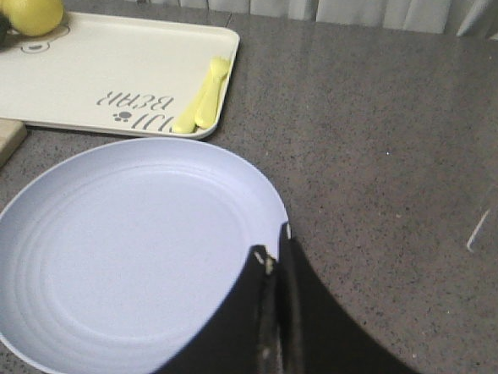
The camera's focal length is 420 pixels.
The sideways correction needed to align the end effector with the plate at pixel (124, 244) is 4.9 in left.
The plate at pixel (124, 244) lies ahead of the gripper tips, along the gripper axis, by 7.9 in.
